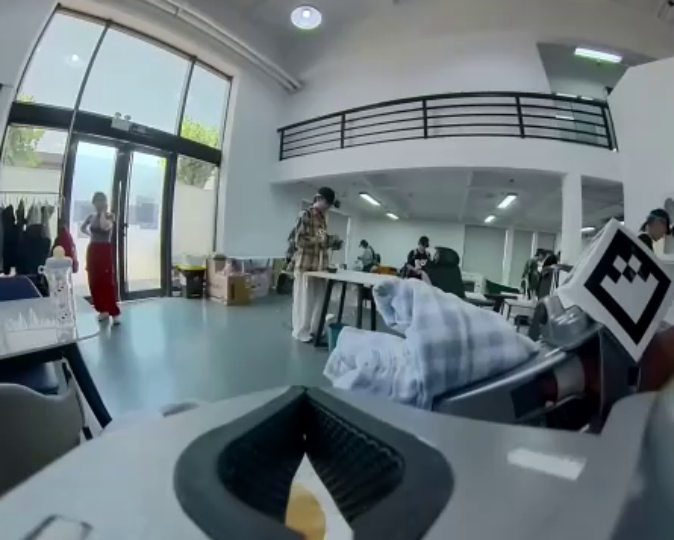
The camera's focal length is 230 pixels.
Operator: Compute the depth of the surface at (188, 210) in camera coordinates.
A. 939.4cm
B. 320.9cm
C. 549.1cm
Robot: B. 320.9cm
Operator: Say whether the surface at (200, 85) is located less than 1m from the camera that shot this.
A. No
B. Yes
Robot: A. No
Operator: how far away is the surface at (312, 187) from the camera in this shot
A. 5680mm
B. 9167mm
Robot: A. 5680mm
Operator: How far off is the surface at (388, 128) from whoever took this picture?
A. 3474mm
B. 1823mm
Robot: A. 3474mm
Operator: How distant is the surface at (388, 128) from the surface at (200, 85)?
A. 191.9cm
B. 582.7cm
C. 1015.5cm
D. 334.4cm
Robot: D. 334.4cm
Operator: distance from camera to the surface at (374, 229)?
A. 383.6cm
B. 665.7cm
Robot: B. 665.7cm
